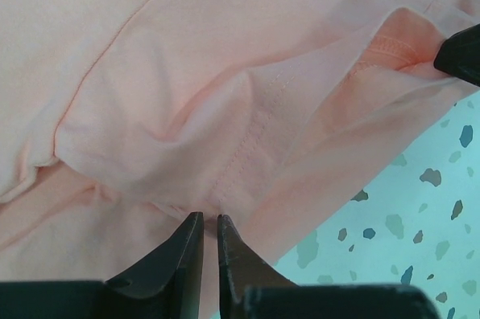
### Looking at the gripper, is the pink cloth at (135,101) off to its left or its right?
Left

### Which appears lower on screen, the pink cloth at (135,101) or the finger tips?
The finger tips

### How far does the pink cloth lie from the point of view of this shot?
138 millimeters

